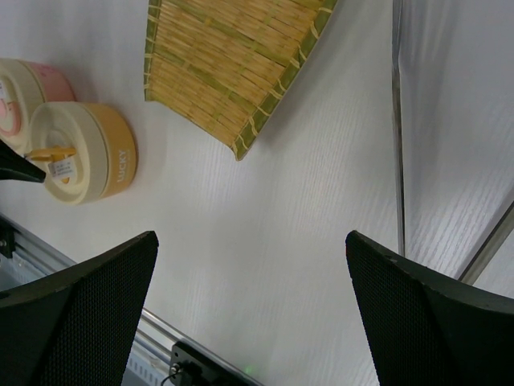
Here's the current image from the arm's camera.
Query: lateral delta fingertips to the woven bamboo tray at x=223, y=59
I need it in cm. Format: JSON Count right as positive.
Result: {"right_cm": -2.5}
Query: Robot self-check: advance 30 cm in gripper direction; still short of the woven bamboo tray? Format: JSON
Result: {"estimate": false}
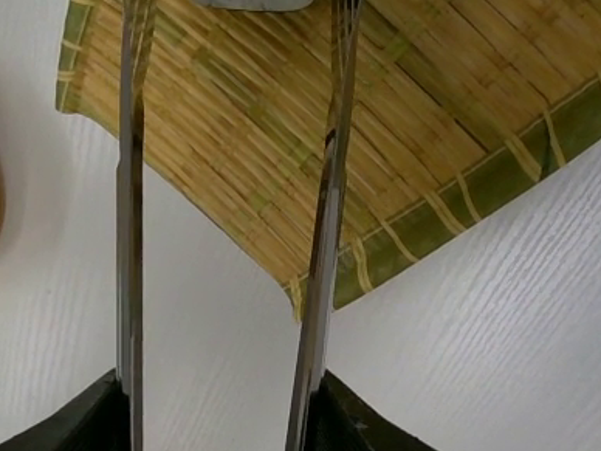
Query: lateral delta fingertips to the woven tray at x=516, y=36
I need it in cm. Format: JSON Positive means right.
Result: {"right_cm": 8.5}
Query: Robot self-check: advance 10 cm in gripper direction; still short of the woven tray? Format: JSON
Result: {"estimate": false}
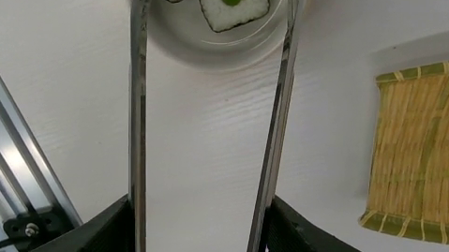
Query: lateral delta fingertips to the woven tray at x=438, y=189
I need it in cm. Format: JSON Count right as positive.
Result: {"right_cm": 18.6}
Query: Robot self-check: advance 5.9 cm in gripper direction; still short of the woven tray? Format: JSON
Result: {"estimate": true}
